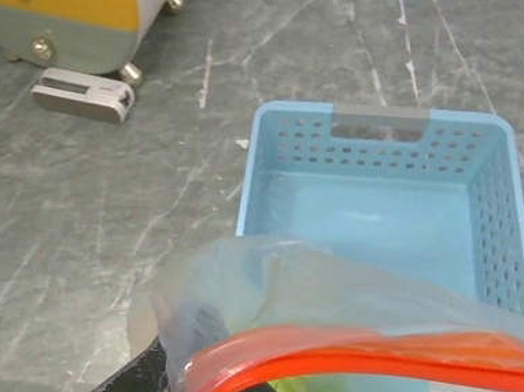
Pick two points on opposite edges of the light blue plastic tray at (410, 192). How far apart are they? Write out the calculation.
Actual span ≈ 13.5 cm
Opposite edges: (383, 266), (427, 110)
Apparent span = √((427 − 383)² + (266 − 110)²) = 162 px
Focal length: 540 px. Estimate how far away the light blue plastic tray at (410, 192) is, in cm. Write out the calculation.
Distance = focal length × actual span ÷ apparent span = 540 × 13.5 ÷ 162 = 45.0 cm
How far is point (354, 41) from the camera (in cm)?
60.0
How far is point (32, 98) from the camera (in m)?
0.591
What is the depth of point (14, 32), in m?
0.549
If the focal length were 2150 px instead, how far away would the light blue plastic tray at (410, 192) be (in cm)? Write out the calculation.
Distance = focal length × actual span ÷ apparent span = 2150 × 13.5 ÷ 162 = 179.2 cm
